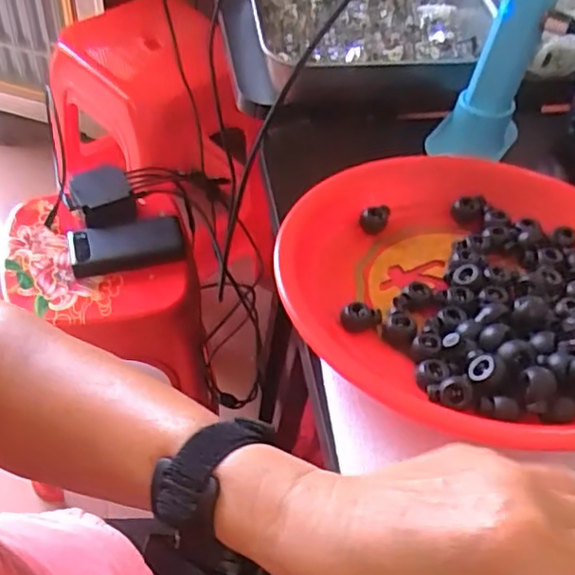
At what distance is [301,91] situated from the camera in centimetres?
54.1

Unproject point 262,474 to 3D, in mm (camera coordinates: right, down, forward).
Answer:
(-11, 79, 254)

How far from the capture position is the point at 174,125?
1.026 m

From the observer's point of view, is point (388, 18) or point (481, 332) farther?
point (388, 18)

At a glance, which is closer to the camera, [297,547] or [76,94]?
[297,547]

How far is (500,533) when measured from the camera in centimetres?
21.5

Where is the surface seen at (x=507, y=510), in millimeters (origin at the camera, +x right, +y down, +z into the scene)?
(74, 78, 222)

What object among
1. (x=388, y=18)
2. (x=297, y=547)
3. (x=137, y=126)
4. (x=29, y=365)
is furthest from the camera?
(x=137, y=126)

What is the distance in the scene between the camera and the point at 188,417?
284mm

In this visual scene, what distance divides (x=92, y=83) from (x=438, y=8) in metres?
0.618

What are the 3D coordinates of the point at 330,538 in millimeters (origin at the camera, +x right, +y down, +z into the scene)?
(16, 96, 232)

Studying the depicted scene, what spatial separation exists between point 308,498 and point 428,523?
1.82 inches

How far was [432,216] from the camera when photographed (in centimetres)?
46.5

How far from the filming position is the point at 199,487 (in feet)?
0.831

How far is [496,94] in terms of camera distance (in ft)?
1.641

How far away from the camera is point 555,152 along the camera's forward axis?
562 millimetres

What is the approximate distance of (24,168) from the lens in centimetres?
164.4

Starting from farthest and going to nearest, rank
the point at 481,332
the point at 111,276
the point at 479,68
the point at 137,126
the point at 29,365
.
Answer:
the point at 137,126
the point at 111,276
the point at 479,68
the point at 481,332
the point at 29,365

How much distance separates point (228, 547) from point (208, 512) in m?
0.018

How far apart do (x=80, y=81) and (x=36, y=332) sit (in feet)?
2.802

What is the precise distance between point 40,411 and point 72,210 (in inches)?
23.78

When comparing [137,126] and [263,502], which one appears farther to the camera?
[137,126]
